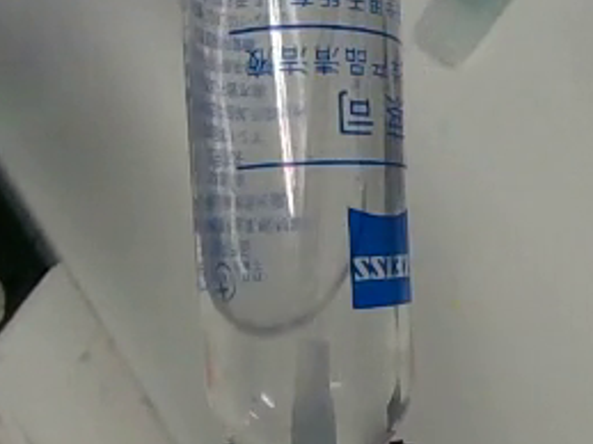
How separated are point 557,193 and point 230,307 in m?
0.211

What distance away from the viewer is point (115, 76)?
1.451 feet

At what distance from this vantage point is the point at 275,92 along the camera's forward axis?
0.124 metres

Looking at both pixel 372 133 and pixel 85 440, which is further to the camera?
pixel 85 440

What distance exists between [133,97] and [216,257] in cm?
31.8

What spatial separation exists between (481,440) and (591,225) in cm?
8.6

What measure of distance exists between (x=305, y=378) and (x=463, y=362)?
0.693 feet

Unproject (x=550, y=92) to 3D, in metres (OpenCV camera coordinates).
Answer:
(0.088, -0.045, 0.317)

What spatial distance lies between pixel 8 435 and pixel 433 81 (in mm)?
285

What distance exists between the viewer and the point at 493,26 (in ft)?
1.091

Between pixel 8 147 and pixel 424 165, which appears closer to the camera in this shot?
pixel 424 165

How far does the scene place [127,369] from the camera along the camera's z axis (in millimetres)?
420

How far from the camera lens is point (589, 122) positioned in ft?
1.011

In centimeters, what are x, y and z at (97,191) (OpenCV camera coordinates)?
(-9.4, -1.4, 44.2)

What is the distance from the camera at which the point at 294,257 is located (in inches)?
4.88

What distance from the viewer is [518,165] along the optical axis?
0.321m

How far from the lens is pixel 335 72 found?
125 millimetres

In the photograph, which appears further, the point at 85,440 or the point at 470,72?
the point at 85,440

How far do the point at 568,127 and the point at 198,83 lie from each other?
211 mm

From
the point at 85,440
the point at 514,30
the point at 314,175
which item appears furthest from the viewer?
the point at 85,440

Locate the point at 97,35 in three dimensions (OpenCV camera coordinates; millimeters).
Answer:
(-94, -87, 452)

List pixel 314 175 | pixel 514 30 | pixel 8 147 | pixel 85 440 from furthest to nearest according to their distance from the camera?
pixel 8 147 → pixel 85 440 → pixel 514 30 → pixel 314 175

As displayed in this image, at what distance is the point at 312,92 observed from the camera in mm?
124
